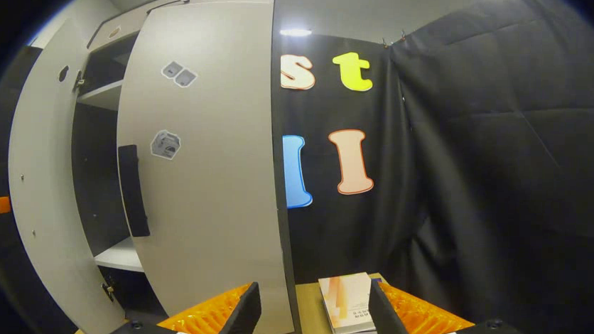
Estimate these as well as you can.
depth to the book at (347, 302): 52 centimeters
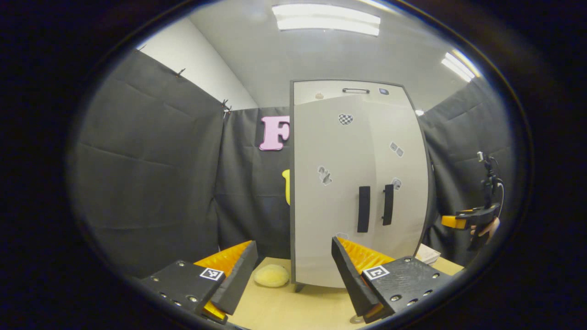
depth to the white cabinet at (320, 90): 56 centimeters
